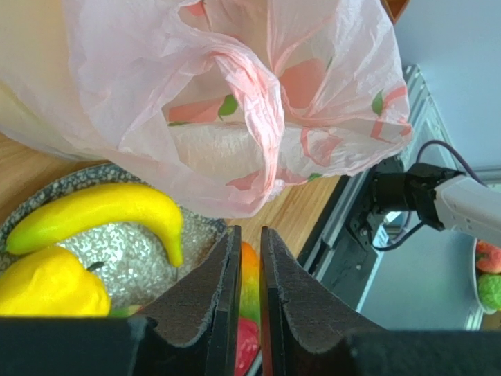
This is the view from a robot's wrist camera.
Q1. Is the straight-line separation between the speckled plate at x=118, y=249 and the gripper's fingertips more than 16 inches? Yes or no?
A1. no

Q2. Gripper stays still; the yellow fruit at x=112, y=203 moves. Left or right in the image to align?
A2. right

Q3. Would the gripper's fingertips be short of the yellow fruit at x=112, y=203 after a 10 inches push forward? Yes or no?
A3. no

